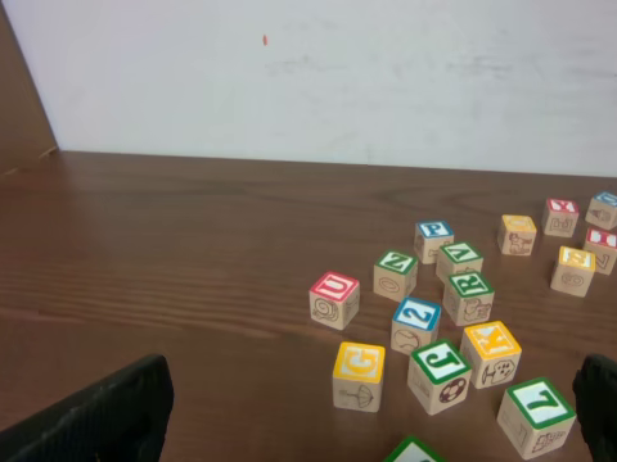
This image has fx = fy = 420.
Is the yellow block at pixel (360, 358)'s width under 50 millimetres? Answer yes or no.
yes
